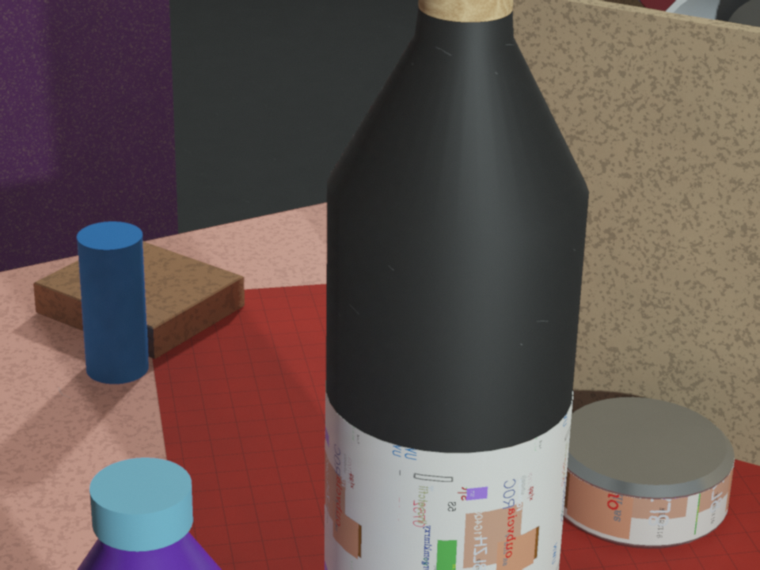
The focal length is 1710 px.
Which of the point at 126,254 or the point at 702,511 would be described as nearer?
the point at 702,511

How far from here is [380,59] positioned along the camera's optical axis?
12.540ft

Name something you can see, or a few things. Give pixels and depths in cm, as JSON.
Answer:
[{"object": "cylinder", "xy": [113, 302], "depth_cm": 88.7}]

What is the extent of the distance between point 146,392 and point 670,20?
33.5cm

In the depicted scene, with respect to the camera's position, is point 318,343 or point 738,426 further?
point 318,343

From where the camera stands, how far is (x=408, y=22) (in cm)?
405.7

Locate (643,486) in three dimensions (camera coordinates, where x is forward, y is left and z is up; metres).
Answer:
(0.770, -0.119, -0.091)

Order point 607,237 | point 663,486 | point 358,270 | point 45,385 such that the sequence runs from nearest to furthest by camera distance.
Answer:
1. point 358,270
2. point 663,486
3. point 607,237
4. point 45,385

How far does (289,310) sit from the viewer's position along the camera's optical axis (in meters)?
0.986

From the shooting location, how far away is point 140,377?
91.5cm

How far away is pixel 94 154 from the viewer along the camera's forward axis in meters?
2.111

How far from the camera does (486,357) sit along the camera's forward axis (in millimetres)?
554

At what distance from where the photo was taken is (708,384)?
0.845 m

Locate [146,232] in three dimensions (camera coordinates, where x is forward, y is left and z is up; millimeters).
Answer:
(2194, 299, 68)

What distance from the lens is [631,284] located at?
0.843m

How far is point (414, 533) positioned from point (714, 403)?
305mm

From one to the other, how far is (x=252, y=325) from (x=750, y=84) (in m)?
0.330

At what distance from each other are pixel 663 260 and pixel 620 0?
27.4cm
